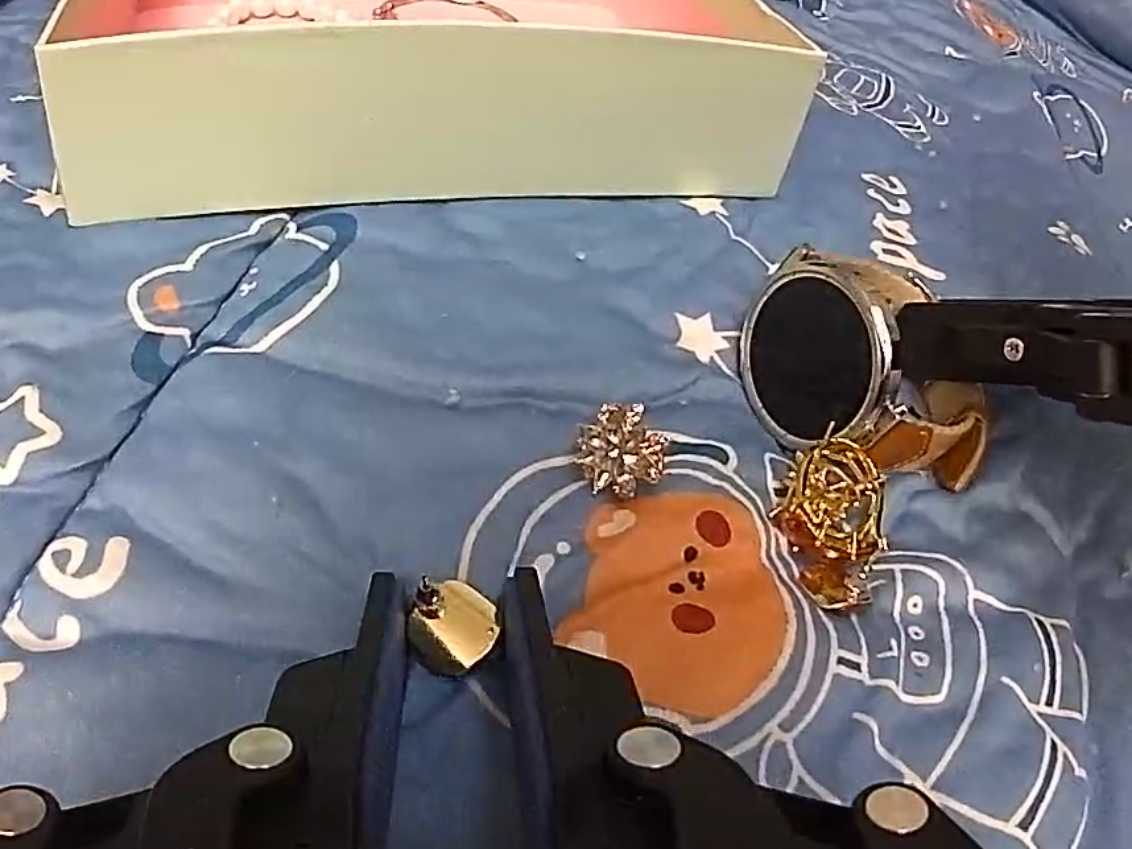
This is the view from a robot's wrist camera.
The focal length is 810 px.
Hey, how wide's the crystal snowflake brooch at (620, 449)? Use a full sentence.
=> The real-world width of the crystal snowflake brooch at (620, 449) is close to 1.6 cm.
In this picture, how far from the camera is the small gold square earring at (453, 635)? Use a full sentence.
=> From where the picture was taken, the small gold square earring at (453, 635) is about 11.5 cm away.
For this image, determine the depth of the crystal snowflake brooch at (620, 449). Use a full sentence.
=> From where the picture was taken, the crystal snowflake brooch at (620, 449) is about 14.5 cm away.
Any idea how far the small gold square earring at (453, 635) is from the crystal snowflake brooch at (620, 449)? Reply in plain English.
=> Straight-line distance, the small gold square earring at (453, 635) to the crystal snowflake brooch at (620, 449): 4.9 cm.
